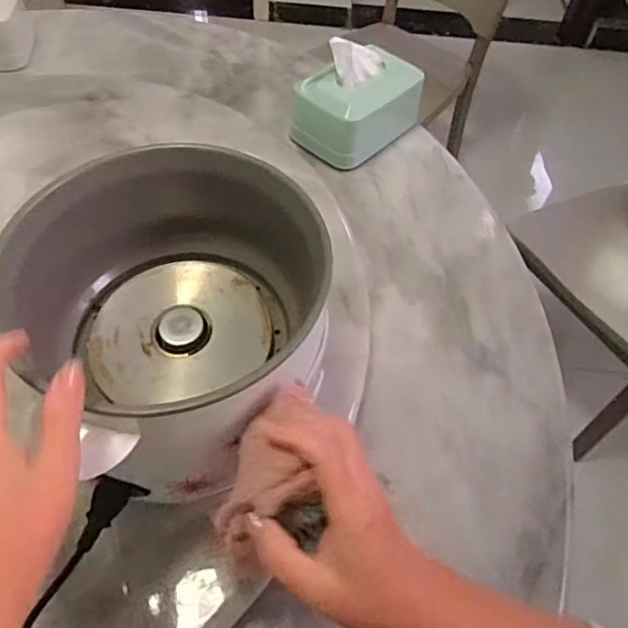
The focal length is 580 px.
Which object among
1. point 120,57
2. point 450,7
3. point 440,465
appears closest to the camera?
point 440,465

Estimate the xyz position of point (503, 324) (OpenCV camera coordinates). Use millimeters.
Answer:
(215, 3, 661)

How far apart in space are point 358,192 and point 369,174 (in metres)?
0.04

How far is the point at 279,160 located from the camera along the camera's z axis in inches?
28.37

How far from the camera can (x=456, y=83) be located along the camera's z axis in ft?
4.99

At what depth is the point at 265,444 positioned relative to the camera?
1.181 feet

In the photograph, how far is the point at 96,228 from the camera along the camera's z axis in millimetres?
455

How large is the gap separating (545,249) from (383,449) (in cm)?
127.4

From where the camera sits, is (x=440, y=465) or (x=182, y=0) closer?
(x=440, y=465)

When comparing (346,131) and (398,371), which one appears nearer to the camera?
(398,371)

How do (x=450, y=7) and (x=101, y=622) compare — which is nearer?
(x=101, y=622)

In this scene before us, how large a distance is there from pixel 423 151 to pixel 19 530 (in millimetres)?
689

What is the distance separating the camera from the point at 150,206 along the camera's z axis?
0.46 m

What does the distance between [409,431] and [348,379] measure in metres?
0.08

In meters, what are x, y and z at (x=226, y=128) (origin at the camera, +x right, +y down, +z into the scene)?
(-0.118, -0.258, 0.748)

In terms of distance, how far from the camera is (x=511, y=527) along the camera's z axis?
0.54m

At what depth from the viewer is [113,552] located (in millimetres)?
475

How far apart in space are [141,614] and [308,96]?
57.1 centimetres

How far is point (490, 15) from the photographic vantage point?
4.359 ft

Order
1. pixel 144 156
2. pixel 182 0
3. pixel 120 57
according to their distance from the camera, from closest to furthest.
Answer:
pixel 144 156, pixel 120 57, pixel 182 0

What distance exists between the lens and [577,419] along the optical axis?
4.323 feet

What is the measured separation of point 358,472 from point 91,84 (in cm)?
69.7

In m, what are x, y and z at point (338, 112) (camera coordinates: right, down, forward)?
(0.033, -0.266, 0.706)
